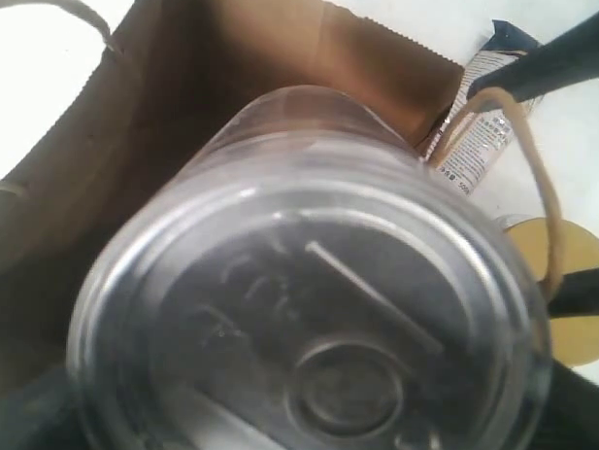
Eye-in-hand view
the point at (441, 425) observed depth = 0.07m
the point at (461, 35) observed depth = 0.52m
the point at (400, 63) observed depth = 0.23m
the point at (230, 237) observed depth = 0.07m
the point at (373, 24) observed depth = 0.22m
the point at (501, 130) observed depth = 0.48m
